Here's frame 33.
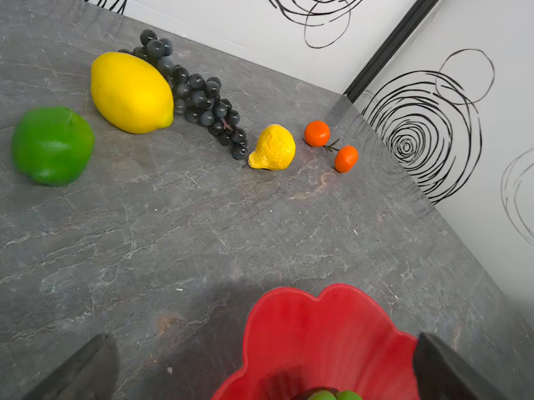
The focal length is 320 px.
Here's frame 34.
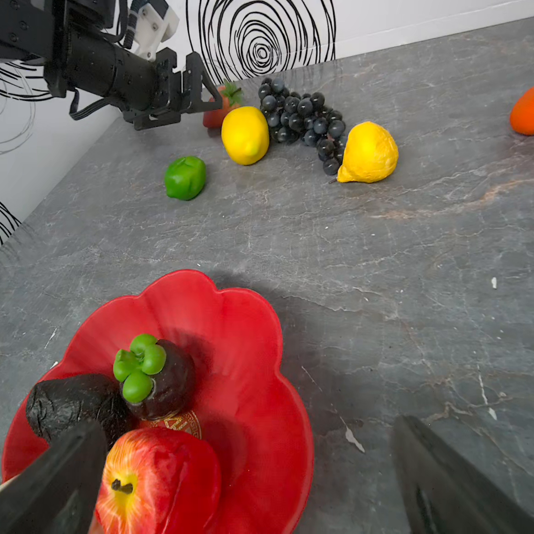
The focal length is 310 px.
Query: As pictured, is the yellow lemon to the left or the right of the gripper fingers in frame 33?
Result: Left
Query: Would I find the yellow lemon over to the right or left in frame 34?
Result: Right
